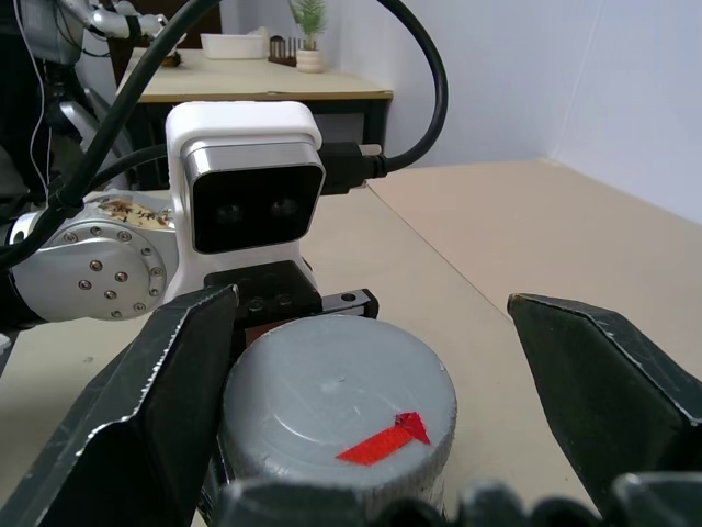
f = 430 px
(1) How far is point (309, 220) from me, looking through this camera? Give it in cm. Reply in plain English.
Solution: It's roughly 14.9cm from the lens.
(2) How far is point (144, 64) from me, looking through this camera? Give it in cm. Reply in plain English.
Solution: It's roughly 12.6cm from the lens.
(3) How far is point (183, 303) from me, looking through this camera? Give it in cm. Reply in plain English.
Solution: It's roughly 7.8cm from the lens.
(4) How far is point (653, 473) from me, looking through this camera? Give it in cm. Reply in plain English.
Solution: It's roughly 6.0cm from the lens.
